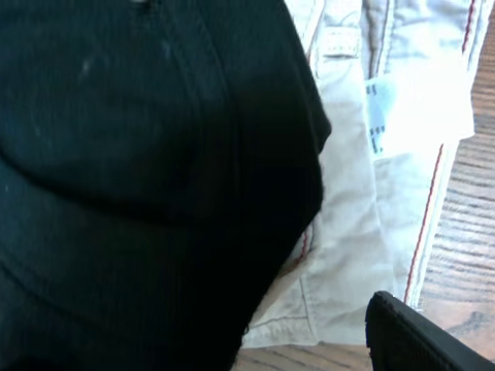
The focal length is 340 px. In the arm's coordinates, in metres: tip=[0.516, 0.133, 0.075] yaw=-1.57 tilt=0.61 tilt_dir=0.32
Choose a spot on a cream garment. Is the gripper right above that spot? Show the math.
Cream garment: pixel (396, 196)
Spot straight below the gripper: (288, 274)
Error right in the image: about 0.049 m
Error up in the image: about 0.036 m
Image right, in the arm's axes = (cos(yaw), sin(yaw)) = (cos(-1.57), sin(-1.57)) = (0.001, -1.000)
Image up, in the arm's axes = (-sin(yaw), cos(yaw)) = (1.000, 0.001)
Move = error right * image right + error up * image up = 0.049 * (0.001, -1.000) + 0.036 * (1.000, 0.001) = (0.036, -0.049) m
New position = tip + move = (0.516, 0.133) + (0.036, -0.049) = (0.552, 0.084) m
Distance to move = sqrt(0.036^2 + (-0.049)^2) = 0.061 m
Lined up (within 0.02 m)? 0.061 >= 0.02, so no
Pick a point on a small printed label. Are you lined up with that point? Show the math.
Small printed label: pixel (375, 116)
Spot straight below the gripper: (288, 274)
Error right in the image: about 0.040 m
Error up in the image: about 0.072 m
Image right, in the arm's axes = (cos(yaw), sin(yaw)) = (cos(-1.57), sin(-1.57)) = (0.001, -1.000)
Image up, in the arm's axes = (-sin(yaw), cos(yaw)) = (1.000, 0.001)
Move = error right * image right + error up * image up = 0.040 * (0.001, -1.000) + 0.072 * (1.000, 0.001) = (0.072, -0.040) m
New position = tip + move = (0.516, 0.133) + (0.072, -0.040) = (0.588, 0.093) m
Distance to move = sqrt(0.072^2 + (-0.040)^2) = 0.082 m
Lined up (within 0.02 m)? 0.082 >= 0.02, so no
